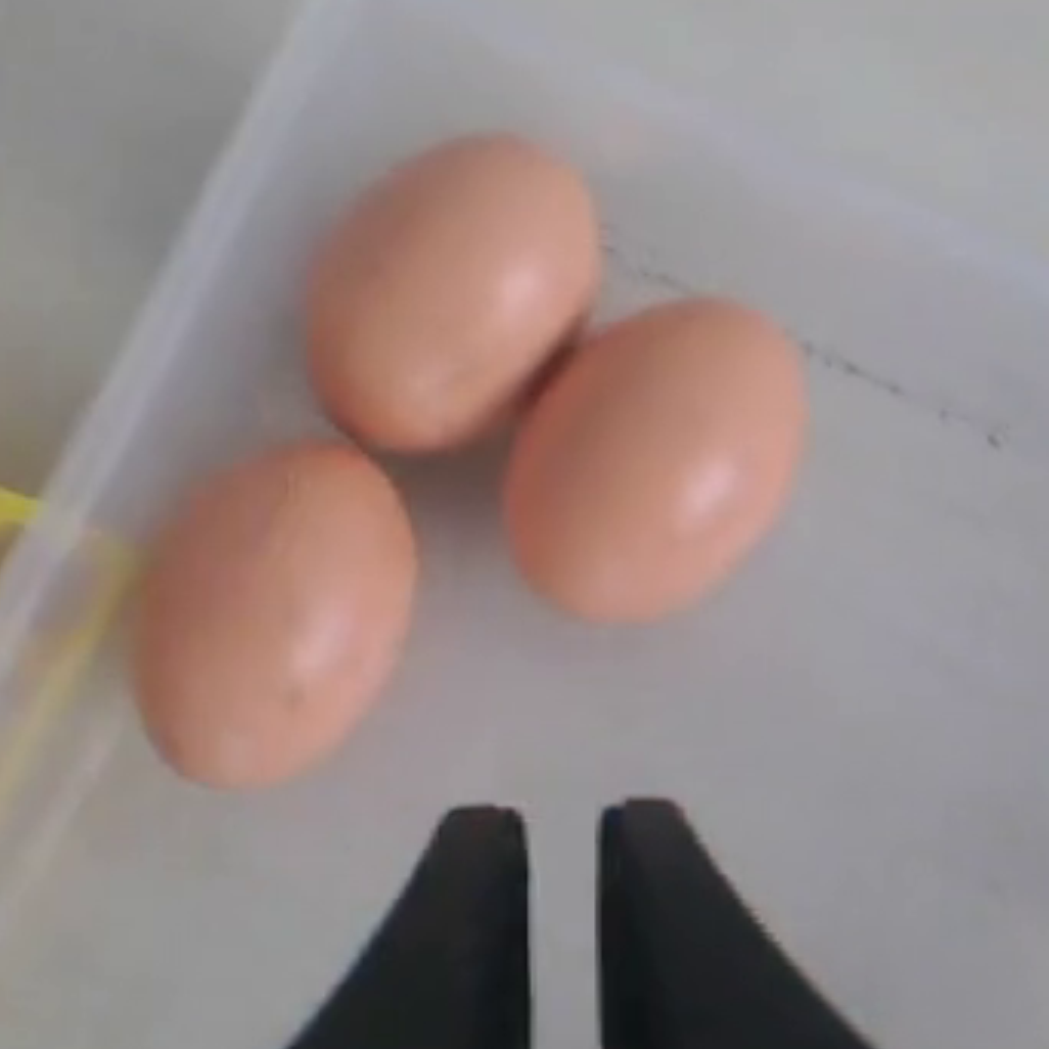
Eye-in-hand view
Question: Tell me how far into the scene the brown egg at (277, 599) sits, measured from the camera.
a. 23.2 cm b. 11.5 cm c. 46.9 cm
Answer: a

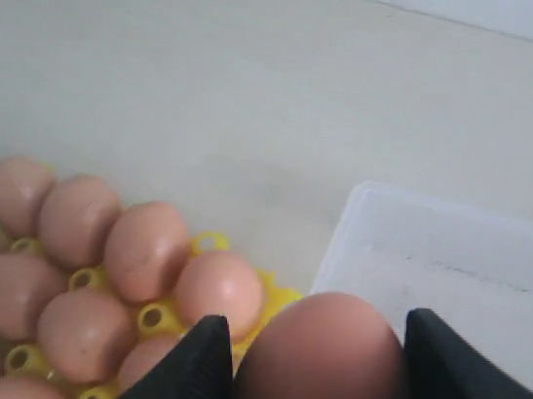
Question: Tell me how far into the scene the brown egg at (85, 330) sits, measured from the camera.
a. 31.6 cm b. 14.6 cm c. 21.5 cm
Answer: c

